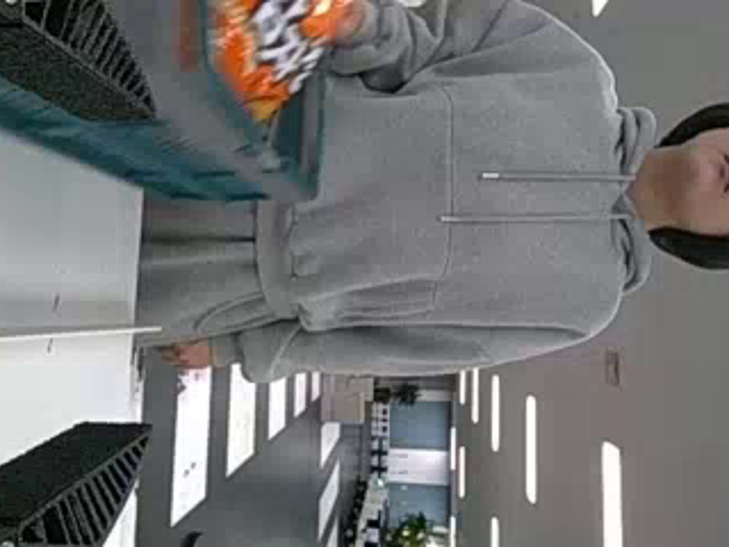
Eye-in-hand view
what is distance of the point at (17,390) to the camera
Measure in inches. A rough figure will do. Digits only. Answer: 15
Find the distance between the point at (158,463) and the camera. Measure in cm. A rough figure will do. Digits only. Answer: 216
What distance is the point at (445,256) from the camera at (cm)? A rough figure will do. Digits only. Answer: 61
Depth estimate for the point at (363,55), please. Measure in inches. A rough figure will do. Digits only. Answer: 24
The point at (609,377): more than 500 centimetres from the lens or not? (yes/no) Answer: No
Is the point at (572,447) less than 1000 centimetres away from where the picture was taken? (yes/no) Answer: Yes
